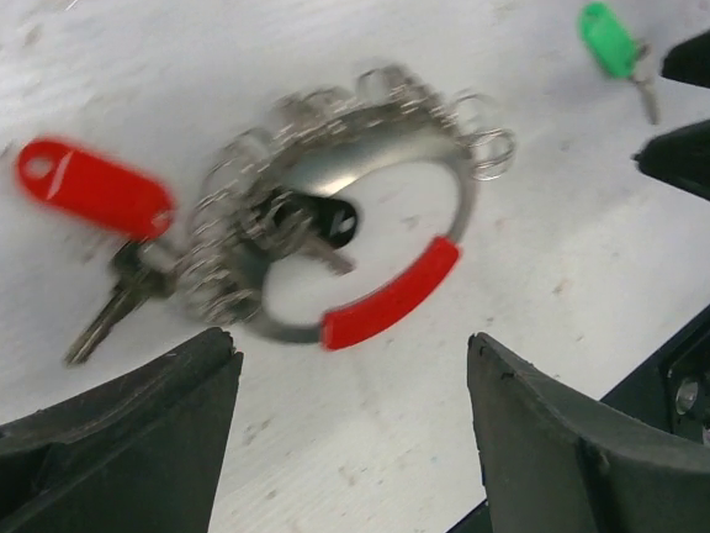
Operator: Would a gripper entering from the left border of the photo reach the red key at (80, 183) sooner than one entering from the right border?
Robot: yes
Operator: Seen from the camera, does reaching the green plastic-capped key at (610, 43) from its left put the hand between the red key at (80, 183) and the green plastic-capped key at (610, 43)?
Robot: yes
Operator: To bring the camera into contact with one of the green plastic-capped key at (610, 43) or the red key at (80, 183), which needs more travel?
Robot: the green plastic-capped key
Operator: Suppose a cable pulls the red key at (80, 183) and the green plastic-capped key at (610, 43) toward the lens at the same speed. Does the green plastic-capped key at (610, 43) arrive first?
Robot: no
